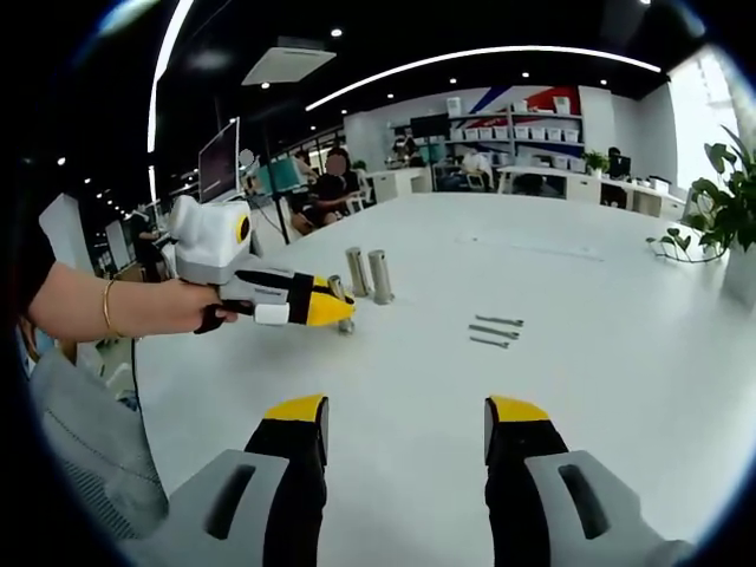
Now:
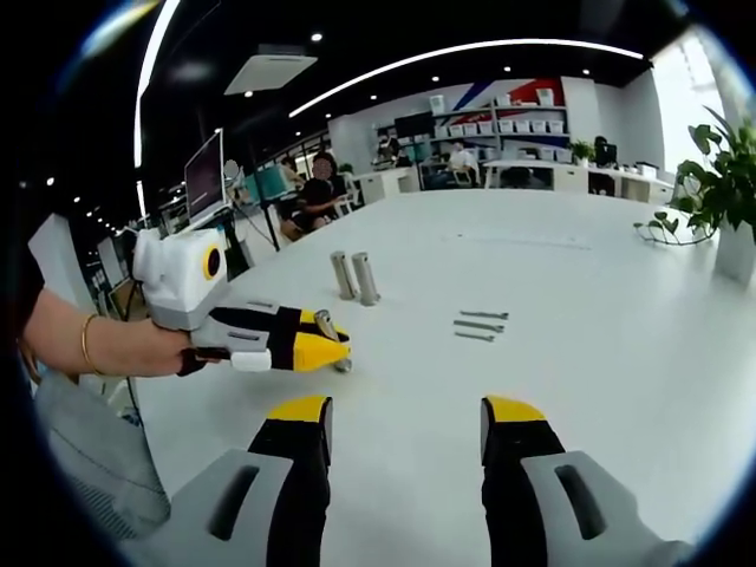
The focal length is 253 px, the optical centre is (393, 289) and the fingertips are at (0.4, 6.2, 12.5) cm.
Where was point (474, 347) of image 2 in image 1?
[487, 353]
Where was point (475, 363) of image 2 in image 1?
[487, 368]
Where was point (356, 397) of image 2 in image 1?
[359, 389]
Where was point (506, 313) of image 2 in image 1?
[520, 320]
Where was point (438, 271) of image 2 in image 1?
[453, 273]
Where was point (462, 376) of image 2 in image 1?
[472, 379]
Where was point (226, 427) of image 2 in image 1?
[230, 406]
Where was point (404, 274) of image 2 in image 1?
[418, 274]
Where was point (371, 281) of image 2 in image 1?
[386, 280]
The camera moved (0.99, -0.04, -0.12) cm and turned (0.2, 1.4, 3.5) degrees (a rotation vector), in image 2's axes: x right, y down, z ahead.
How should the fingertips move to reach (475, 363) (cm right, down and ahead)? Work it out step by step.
In image 1: (487, 368)
Lens distortion: too large to triangulate
Depth by eye ≈ 20.3 cm
Right of the camera ≈ 7.1 cm
Down from the camera ≈ 6.3 cm
Offset = (right, down, depth) − fingertips = (7.1, 6.3, 20.3) − (0.4, 6.2, 12.5) = (6.7, 0.1, 7.8) cm
Between the fingers? no
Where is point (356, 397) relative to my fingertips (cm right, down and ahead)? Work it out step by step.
In image 1: (359, 389)
Lens distortion: too large to triangulate
Depth by eye ≈ 19.6 cm
Right of the camera ≈ -3.1 cm
Down from the camera ≈ 9.0 cm
Offset = (right, down, depth) − fingertips = (-3.1, 9.0, 19.6) − (0.4, 6.2, 12.5) = (-3.5, 2.8, 7.1) cm
Between the fingers? no
